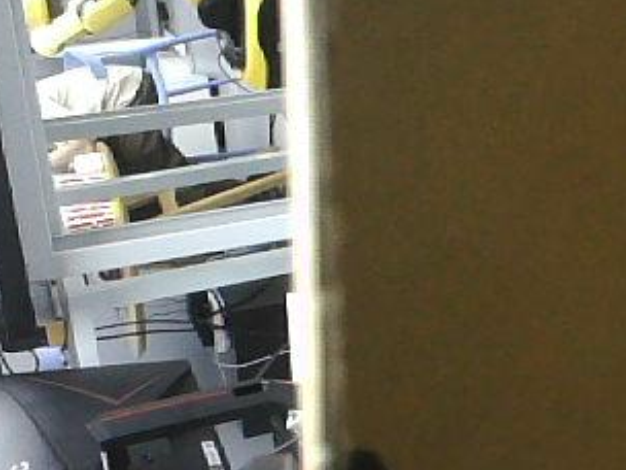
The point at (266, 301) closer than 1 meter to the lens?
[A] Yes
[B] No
B

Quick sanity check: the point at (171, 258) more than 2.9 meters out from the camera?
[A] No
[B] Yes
A

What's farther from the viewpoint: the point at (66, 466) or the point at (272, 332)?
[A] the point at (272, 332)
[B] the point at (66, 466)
A

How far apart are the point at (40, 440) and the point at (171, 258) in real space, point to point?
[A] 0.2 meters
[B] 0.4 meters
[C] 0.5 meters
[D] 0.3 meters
C

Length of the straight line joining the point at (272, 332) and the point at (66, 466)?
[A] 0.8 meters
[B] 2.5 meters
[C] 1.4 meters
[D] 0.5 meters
A

